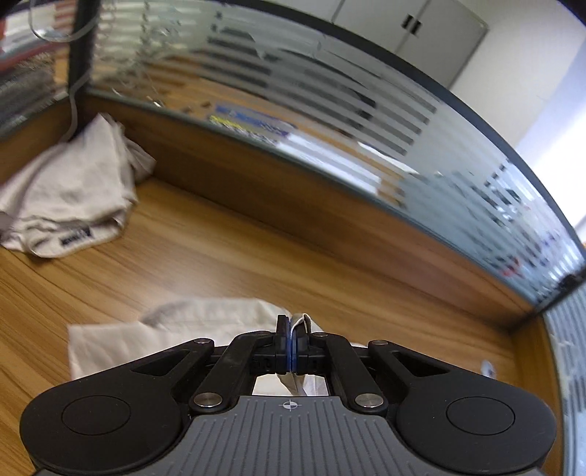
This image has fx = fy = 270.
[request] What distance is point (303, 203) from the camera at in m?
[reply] ~0.429 m
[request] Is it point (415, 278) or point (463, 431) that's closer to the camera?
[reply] point (463, 431)
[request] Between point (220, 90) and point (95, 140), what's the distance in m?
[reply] ~0.231 m
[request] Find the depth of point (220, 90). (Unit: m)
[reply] ~0.331 m
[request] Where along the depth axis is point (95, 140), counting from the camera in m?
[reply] ~0.342 m
